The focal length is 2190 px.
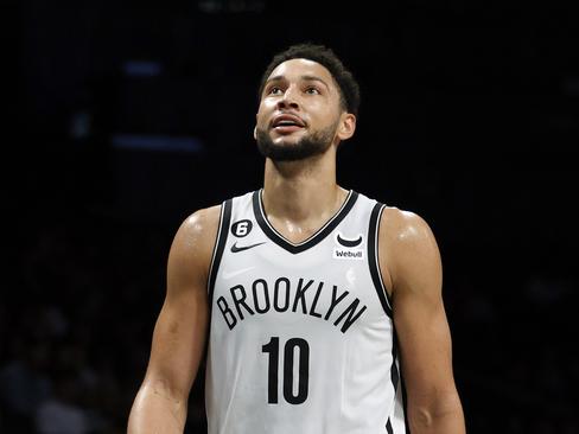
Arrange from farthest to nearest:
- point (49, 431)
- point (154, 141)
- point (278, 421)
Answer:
point (154, 141), point (49, 431), point (278, 421)

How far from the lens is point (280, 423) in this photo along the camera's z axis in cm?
656

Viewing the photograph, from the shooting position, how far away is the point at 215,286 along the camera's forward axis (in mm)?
6797

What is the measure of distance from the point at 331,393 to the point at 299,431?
0.49 ft

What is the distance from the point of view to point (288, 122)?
6.90 metres

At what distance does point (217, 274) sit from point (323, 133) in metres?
0.59

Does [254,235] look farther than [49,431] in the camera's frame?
No

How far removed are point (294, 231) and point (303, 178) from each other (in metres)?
0.19

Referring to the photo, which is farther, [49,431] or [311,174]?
[49,431]

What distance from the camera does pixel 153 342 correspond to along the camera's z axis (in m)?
6.87

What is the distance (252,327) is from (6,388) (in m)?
9.84

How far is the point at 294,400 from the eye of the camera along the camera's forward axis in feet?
21.5

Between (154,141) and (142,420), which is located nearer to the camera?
(142,420)

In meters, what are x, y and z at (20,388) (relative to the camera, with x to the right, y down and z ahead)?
(-2.00, 1.28, 16.28)

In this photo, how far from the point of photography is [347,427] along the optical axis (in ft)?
21.5

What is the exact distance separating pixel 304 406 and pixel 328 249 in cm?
54

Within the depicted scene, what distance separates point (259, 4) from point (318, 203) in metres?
18.8

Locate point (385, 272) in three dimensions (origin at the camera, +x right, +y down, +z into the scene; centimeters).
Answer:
(29, 17, 671)

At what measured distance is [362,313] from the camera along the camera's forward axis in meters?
6.64

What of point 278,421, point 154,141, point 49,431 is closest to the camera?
point 278,421

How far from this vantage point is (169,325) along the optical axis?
684 cm

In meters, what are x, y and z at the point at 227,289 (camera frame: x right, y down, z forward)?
(-0.19, 0.22, 6.74)

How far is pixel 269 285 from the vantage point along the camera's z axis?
6.69m
